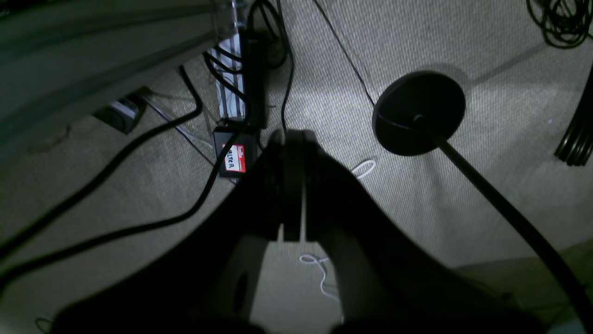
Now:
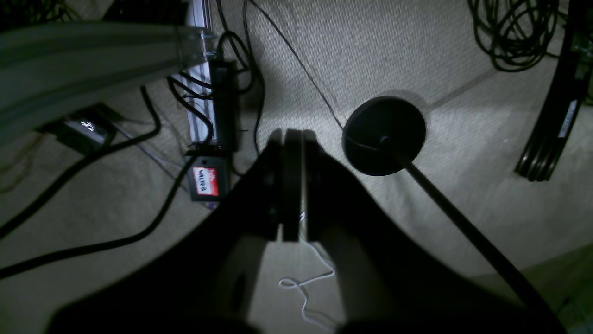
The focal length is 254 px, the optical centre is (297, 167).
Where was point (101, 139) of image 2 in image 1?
[132, 114]
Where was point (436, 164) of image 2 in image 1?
[471, 145]
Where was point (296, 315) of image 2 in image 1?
[315, 288]
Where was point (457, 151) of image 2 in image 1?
[495, 131]
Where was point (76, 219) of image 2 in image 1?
[109, 190]
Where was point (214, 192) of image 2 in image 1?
[242, 169]
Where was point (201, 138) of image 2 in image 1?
[229, 114]
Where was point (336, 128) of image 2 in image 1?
[367, 105]
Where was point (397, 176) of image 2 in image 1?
[427, 157]
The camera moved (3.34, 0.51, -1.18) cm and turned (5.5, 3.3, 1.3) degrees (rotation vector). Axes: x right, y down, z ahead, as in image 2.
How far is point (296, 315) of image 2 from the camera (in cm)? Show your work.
Same point in image 1: (315, 288)
Lens distortion: small
With the camera's turn undone = (315, 288) rotated by (-5.5, -3.3, -1.3) degrees = (304, 319)
Parallax in x = 304 - 296 = 8 px, too small to triangulate
Estimated depth: about 104.5 cm
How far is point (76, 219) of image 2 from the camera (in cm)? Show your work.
Same point in image 1: (109, 190)
Lens distortion: small
With the camera's turn undone = (109, 190) rotated by (-5.5, -3.3, -1.3) degrees = (83, 221)
Parallax in x = 83 - 76 = 7 px, too small to triangulate
Estimated depth: about 75.1 cm
